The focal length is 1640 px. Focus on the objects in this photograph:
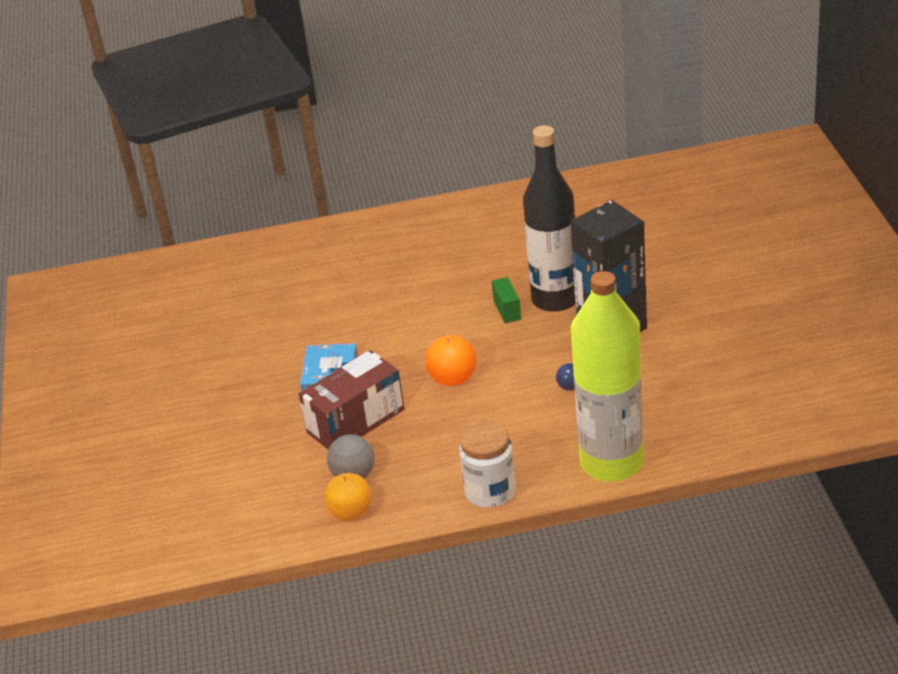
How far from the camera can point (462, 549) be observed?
319.1 cm

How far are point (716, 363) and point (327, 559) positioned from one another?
2.117ft

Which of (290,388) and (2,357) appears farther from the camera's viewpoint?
(2,357)

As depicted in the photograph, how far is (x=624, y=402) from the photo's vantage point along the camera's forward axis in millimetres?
2127

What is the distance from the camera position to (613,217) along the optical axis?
92.34 inches

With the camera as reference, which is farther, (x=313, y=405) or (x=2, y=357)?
(x=2, y=357)

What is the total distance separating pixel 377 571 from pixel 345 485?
3.376 feet

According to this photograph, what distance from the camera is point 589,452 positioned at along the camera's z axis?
86.40 inches

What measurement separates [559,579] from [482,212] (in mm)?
779

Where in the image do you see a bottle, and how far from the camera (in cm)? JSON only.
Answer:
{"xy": [608, 384], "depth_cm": 210.3}

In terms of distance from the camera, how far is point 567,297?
2498 millimetres

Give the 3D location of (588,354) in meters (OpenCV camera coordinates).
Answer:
(0.178, 0.022, 2.081)

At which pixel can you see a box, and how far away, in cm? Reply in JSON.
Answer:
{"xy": [352, 399], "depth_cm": 228.1}

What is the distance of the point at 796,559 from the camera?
3087 millimetres

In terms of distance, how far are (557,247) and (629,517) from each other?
94.0cm

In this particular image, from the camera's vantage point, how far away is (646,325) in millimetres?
2450

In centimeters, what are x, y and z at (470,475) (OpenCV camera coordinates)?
(2.8, 18.2, 216.3)

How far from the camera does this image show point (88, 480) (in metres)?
2.317

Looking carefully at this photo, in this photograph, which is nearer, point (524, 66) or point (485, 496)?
point (485, 496)
